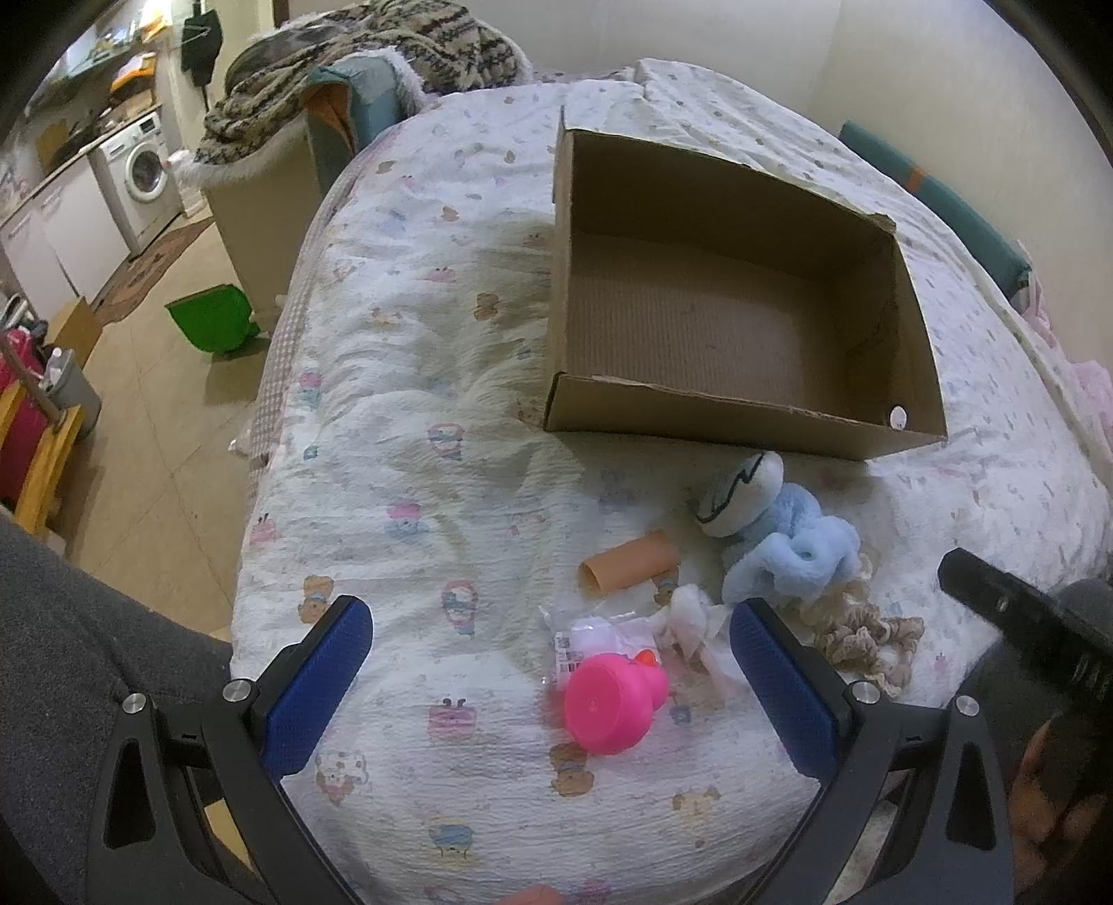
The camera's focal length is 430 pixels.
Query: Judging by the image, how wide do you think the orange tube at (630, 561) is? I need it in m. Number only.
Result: 0.023
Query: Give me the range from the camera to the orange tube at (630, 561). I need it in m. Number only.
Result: 0.222
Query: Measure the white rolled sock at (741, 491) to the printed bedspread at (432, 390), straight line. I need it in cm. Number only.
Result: 20.6
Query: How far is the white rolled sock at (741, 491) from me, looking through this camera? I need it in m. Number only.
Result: 0.202
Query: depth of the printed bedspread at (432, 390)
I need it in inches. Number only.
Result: 11.1
